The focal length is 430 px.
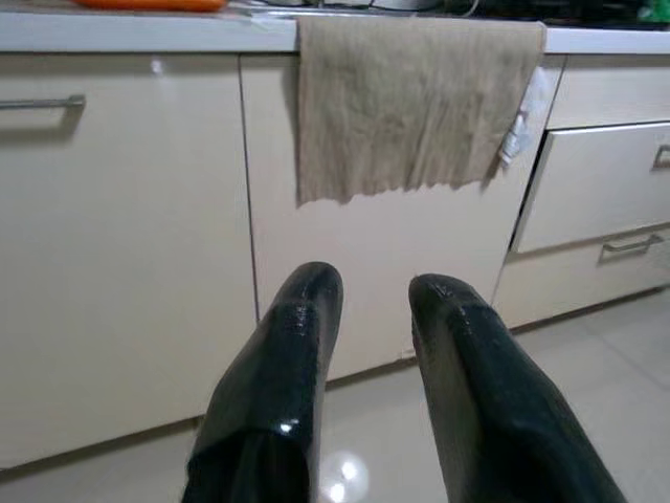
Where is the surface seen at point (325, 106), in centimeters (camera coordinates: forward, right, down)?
(59.2, -1.6, -20.3)

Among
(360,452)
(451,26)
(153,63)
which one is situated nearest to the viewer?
(153,63)

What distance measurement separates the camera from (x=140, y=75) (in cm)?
50.7

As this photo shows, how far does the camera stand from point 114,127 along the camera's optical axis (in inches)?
20.65

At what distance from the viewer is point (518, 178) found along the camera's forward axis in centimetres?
82.9

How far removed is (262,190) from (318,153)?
101 millimetres

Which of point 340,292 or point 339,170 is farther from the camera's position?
point 339,170

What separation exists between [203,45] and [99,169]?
20.6 cm

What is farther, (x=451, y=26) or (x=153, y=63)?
(x=451, y=26)

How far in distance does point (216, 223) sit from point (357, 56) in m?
0.313

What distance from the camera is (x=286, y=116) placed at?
595 mm

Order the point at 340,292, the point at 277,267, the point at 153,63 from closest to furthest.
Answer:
the point at 340,292 < the point at 153,63 < the point at 277,267

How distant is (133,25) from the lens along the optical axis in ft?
1.537

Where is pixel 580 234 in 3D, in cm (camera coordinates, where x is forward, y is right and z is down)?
(97.2, 56.5, -4.0)

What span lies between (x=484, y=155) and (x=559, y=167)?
0.195 m

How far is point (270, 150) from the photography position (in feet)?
2.009

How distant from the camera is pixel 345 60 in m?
0.562

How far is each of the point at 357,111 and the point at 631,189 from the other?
72.4cm

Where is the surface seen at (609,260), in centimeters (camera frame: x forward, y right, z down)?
(110.3, 71.9, 2.4)

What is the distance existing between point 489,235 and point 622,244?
1.457 feet

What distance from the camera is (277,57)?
1.808 feet

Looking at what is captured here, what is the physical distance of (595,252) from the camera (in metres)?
1.054
